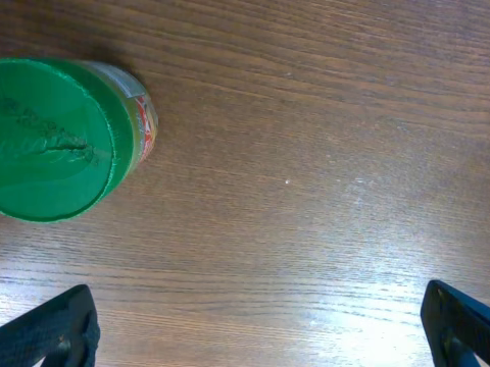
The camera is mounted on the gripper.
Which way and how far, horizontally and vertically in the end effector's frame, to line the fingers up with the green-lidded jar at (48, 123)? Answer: 8.2 centimetres left / 3.7 centimetres up.
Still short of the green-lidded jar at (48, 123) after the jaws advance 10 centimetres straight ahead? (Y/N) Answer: N.
